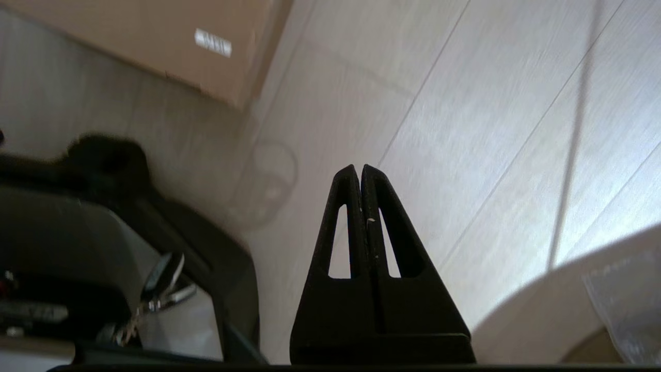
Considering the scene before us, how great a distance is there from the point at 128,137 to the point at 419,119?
49.2 cm

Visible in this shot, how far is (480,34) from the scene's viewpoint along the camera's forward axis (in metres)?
0.49

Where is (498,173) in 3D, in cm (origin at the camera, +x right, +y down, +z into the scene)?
(28.8, -2.8, 57.1)

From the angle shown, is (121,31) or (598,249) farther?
(598,249)

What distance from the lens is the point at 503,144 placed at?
1.814 feet

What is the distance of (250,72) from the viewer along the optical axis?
38.4cm

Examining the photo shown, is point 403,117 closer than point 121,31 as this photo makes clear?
No

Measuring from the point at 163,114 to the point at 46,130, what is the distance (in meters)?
0.21

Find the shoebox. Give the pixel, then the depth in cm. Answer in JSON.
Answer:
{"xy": [155, 36], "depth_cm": 36.0}

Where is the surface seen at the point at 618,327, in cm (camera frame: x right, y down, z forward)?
(57.2, 27.4, 65.5)

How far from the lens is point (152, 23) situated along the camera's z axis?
1.172 feet

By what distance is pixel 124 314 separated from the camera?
37.9cm

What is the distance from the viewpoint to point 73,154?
0.45 meters

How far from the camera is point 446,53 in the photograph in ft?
1.65

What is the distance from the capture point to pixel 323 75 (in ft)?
1.71

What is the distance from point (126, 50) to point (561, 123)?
62.8cm

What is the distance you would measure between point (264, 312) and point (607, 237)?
2.214 ft
